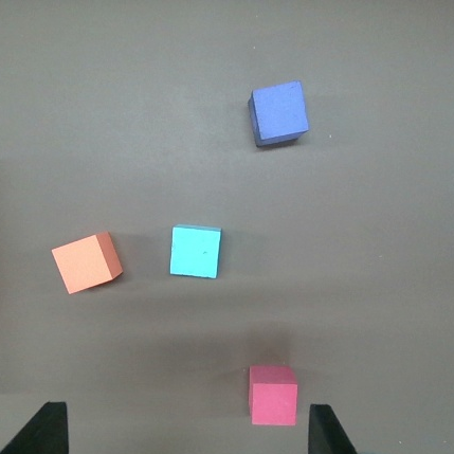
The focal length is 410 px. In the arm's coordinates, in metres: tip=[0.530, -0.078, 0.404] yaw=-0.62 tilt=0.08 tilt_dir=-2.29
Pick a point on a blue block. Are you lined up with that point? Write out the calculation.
Blue block: pixel (195, 253)
Going straight down, the gripper lands at: (210, 260)
Gap right in the picture ≈ -0.018 m
Gap up in the picture ≈ 0.010 m
Picture right, in the arm's axes = (cos(yaw), sin(yaw)) = (cos(-0.62), sin(-0.62)) = (0.814, -0.581)
Picture up, in the arm's axes = (-sin(yaw), cos(yaw)) = (0.581, 0.814)
Move = gap right · picture right + gap up · picture up = -0.018 · (0.814, -0.581) + 0.010 · (0.581, 0.814) = (-0.009, 0.019) m
Goal = tip + move = (0.530, -0.078) + (-0.009, 0.019) = (0.521, -0.059) m
Length of the move = √((-0.009)² + 0.019²) = 0.021 m
Lined up (within 0.02 m)? 0.021 ≥ 0.02, so no
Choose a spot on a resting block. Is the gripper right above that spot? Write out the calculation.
Resting block: pixel (272, 394)
Going straight down, the gripper lands at: (210, 260)
Gap right in the picture ≈ 0.078 m
Gap up in the picture ≈ -0.178 m
Picture right, in the arm's axes = (cos(yaw), sin(yaw)) = (cos(-0.62), sin(-0.62)) = (0.814, -0.581)
Picture up, in the arm's axes = (-sin(yaw), cos(yaw)) = (0.581, 0.814)
Move = gap right · picture right + gap up · picture up = 0.078 · (0.814, -0.581) + (-0.178) · (0.581, 0.814) = (-0.040, -0.190) m
Goal = tip + move = (0.530, -0.078) + (-0.040, -0.190) = (0.490, -0.268) m
Length of the move = √((-0.040)² + (-0.190)²) = 0.194 m
Lined up (within 0.02 m)? 0.194 ≥ 0.02, so no
